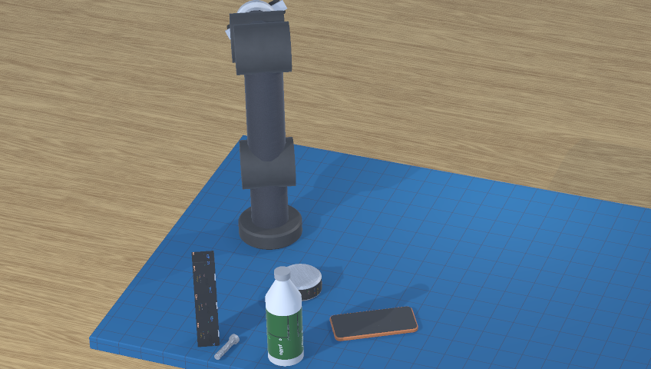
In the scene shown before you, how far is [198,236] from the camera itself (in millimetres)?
5054

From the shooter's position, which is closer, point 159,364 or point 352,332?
point 352,332

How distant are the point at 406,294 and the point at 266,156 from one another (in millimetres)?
386

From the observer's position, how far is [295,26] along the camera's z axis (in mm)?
7456

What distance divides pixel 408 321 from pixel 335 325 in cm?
13.9

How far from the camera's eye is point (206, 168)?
268.10 inches

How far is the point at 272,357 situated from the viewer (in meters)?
4.684

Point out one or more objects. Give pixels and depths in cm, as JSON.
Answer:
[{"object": "bottle", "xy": [284, 320], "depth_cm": 462.6}, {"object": "box", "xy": [206, 298], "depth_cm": 468.1}]

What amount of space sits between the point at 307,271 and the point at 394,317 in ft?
0.675

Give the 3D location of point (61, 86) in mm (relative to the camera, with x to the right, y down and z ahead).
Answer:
(-759, -281, 7198)

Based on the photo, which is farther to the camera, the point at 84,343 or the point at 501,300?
the point at 84,343

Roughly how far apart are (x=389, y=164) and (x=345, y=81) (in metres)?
1.940

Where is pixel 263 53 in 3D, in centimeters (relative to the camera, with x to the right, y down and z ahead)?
(-11.7, -24.9, 476.0)

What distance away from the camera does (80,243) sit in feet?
21.401

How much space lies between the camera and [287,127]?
274.62 inches

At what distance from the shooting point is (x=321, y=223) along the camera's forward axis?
5082mm

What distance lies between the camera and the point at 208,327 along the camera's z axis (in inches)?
185.74

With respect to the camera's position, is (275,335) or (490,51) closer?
(275,335)
